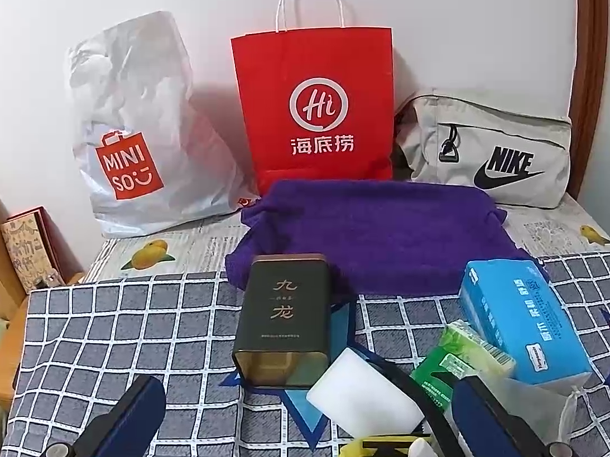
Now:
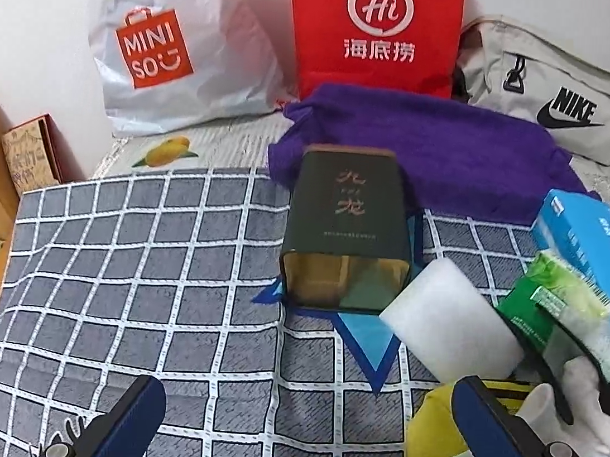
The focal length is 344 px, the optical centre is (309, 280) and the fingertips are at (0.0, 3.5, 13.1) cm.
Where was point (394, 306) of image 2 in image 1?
[316, 387]
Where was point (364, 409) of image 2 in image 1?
out of view
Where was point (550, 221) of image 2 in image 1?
[469, 290]
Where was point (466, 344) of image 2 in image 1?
[374, 411]
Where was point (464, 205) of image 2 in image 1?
[396, 285]
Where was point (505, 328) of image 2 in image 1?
[406, 397]
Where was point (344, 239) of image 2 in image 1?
[276, 339]
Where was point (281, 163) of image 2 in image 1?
[236, 271]
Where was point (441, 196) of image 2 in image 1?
[373, 282]
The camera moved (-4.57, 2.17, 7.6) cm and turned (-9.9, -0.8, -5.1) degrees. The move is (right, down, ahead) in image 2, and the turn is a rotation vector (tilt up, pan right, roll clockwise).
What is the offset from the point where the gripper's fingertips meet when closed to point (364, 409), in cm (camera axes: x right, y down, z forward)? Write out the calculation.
In image 1: out of view, so can't triangulate
Depth ≈ 19.7 cm
Right of the camera ≈ 3.3 cm
Down from the camera ≈ 7.9 cm
From the fingertips = (right, down, depth) - fingertips = (3.3, 7.9, 19.7) - (0.0, 3.5, 13.1) = (3.3, 4.4, 6.6) cm
If I closed now, would that point be between the fingertips? no
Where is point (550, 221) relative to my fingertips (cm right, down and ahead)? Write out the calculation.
In image 1: (469, 290)
Lens distortion: too large to triangulate
Depth ≈ 25.6 cm
Right of the camera ≈ 22.1 cm
Down from the camera ≈ -5.5 cm
From the fingertips = (right, down, depth) - fingertips = (22.1, -5.5, 25.6) - (0.0, 3.5, 13.1) = (22.1, -9.0, 12.5) cm
If I closed now, would that point be between the fingertips? no
